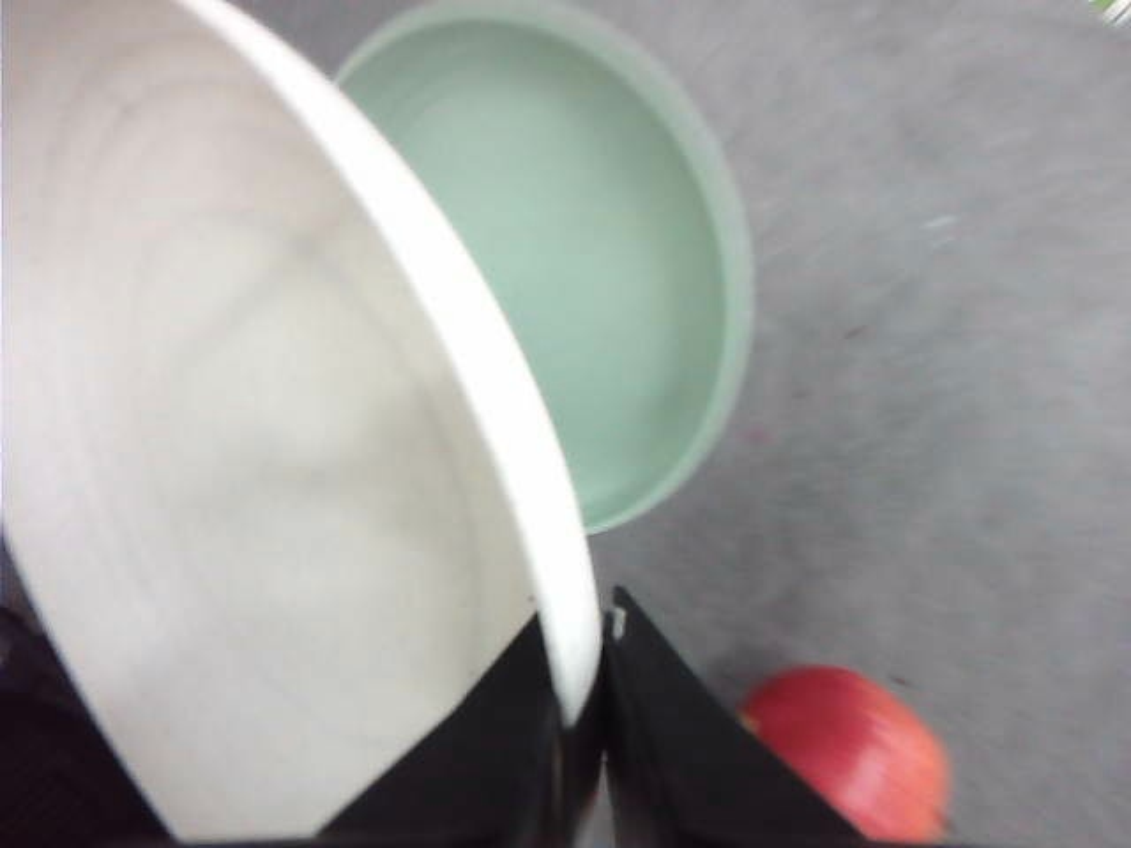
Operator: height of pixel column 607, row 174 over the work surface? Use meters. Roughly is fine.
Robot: 0.14 metres.
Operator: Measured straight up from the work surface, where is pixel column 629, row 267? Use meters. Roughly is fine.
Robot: 0.12 metres.
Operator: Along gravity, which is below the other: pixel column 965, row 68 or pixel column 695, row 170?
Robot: Pixel column 965, row 68.
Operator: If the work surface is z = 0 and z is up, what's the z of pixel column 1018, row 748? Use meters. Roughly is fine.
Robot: 0.00 metres.
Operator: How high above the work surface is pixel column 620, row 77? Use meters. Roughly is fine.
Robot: 0.18 metres.
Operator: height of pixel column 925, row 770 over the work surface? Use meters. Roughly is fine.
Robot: 0.06 metres.
